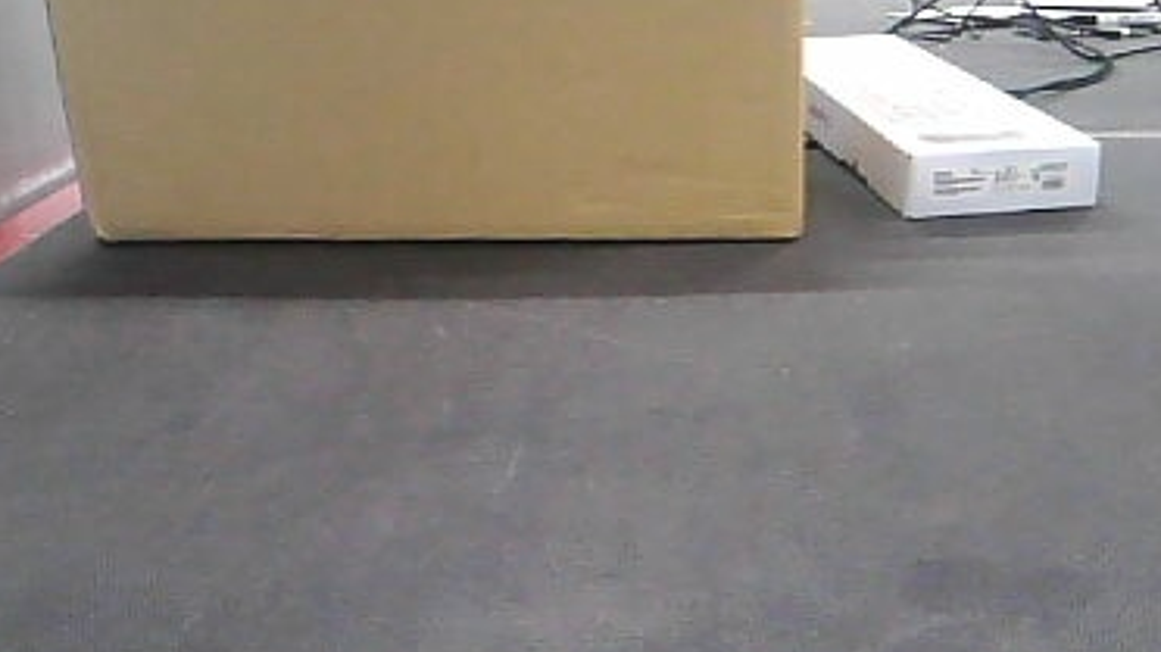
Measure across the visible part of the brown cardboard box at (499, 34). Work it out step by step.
Real size ≈ 44.0 cm
Edge pixels: (54, 34), (800, 34)
Apparent size = 800 - 54 = 746 px
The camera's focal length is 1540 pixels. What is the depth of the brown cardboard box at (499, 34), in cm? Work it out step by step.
Depth = focal length * real size / apparent size = 1540 * 44.0 / 746 = 90.8 cm
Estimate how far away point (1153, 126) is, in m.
1.36
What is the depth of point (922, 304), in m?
0.86
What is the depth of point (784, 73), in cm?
94.8
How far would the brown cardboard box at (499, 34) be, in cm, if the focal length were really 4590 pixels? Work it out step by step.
Depth = focal length * real size / apparent size = 4590 * 44.0 / 746 = 270.7 cm
